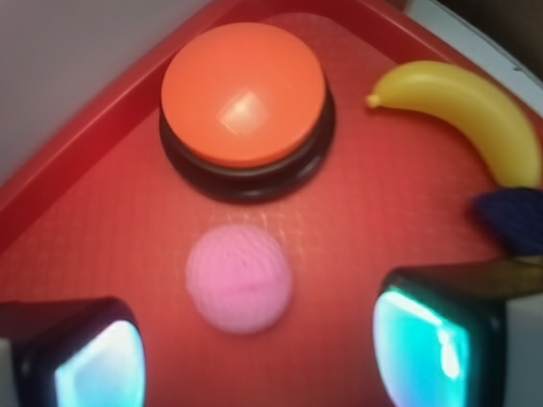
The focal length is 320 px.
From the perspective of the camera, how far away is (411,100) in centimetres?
15.5

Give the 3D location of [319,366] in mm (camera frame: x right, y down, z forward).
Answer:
(21, 71, 136)

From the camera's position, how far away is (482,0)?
18.2 centimetres

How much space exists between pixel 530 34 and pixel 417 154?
112mm

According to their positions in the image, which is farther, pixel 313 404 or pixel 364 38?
pixel 364 38

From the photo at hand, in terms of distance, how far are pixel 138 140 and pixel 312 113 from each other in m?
0.095

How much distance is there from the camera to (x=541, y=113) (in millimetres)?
175

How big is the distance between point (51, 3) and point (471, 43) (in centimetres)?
22.6

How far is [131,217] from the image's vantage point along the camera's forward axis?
0.509 feet

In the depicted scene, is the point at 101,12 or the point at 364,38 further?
the point at 364,38

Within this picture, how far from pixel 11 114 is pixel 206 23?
108 millimetres

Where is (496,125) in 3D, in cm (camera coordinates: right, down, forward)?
(10.4, -3.6, 14.2)

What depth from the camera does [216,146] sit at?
0.128 metres

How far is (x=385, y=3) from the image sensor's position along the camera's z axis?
168 mm

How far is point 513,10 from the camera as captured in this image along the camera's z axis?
0.173 metres

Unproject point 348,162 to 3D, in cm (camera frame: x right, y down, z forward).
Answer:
(3.8, -2.0, 15.9)

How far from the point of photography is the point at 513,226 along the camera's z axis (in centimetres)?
13.4

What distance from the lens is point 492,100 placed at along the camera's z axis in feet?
0.465

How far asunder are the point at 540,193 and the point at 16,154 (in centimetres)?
25.0

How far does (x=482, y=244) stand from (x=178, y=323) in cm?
14.9

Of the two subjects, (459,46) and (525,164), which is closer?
(525,164)
